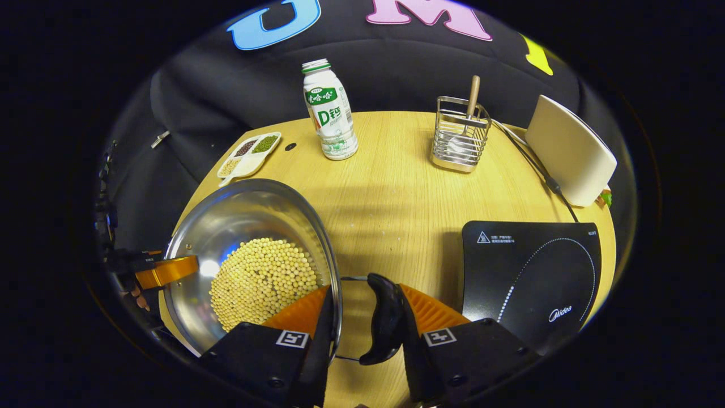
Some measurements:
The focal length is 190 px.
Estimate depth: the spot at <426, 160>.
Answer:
291 mm
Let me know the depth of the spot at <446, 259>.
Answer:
190 mm
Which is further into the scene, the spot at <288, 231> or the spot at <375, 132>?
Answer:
The spot at <375, 132>
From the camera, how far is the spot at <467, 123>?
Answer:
185 mm
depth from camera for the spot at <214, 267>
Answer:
195 mm
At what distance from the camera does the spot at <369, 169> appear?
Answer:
296 mm
